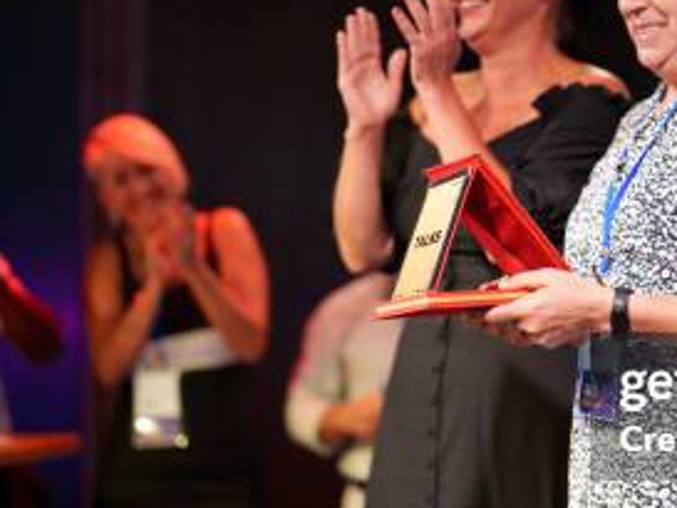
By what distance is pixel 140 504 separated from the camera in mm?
3575

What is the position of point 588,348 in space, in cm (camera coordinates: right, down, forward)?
(34, 13, 200)

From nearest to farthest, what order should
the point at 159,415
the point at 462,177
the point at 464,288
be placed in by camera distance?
the point at 462,177 < the point at 464,288 < the point at 159,415

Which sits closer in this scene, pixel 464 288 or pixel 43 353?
pixel 464 288

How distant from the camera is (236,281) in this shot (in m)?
3.79

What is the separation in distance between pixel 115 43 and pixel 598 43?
144cm

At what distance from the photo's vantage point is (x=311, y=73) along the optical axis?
4389mm

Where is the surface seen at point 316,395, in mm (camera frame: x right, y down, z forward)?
(-56, 358, 3795)

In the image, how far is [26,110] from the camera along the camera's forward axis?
443 cm

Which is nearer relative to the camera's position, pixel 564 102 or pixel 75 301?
pixel 564 102

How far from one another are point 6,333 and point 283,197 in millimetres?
879

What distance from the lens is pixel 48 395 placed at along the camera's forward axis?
4359 mm

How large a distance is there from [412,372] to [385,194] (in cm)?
38

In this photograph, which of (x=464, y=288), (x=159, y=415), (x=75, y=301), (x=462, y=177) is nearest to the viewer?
(x=462, y=177)

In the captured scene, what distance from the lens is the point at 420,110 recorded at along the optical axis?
2.76m

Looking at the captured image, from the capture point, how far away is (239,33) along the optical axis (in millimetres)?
4306

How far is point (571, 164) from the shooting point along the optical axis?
96.9 inches

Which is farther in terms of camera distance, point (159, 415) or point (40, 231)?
point (40, 231)

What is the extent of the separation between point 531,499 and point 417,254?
1.86 feet

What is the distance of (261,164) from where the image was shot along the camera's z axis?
432cm

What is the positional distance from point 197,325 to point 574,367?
1456mm

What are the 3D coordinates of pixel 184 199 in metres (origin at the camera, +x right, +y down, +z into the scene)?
(-0.39, -0.14, 3.87)

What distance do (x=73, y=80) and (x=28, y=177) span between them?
13.1 inches
